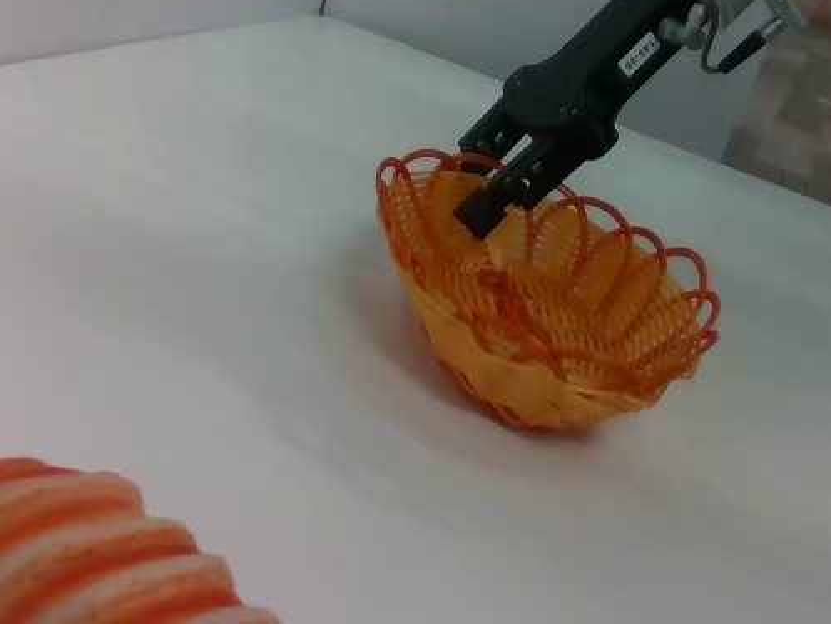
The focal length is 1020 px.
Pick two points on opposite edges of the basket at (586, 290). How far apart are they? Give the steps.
Actual span ~ 12.1 cm
Opposite edges: (391, 251), (696, 365)
Span in pixels = sqrt((696 - 391)**2 + (365 - 251)**2) = 326 px
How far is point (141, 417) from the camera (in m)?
0.313
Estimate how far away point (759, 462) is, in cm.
39.5
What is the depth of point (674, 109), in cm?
83.6
